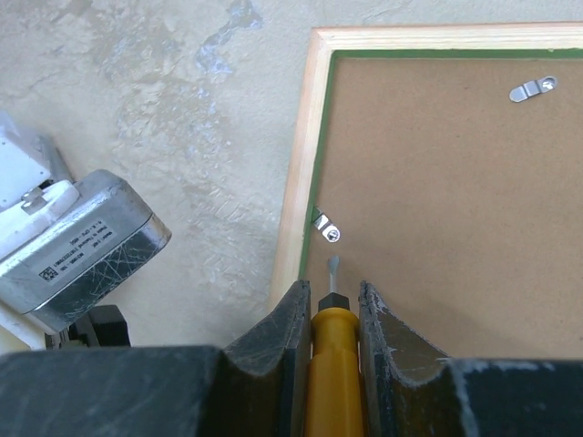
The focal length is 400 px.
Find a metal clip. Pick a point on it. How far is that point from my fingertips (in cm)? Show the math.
Where the fingertips would meet: pixel (337, 294), depth ~ 14.8 cm
Metal clip: pixel (537, 86), depth ~ 20.8 cm
Ahead = object depth - fingertip depth = 20.8 - 14.8 = 6.0 cm
Right of the fingertips ~ 10.5 cm
Down from the fingertips ~ -9.9 cm
Distance = sqrt(ahead**2 + right**2 + down**2) = sqrt(6.0**2 + 10.5**2 + (-9.9)**2) = 15.6 cm
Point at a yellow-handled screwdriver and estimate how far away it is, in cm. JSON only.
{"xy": [333, 401], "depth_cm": 9.4}
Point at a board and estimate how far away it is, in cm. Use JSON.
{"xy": [524, 213], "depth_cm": 20.0}
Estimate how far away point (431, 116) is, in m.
0.22
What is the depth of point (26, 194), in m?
0.12
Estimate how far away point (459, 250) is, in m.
0.20
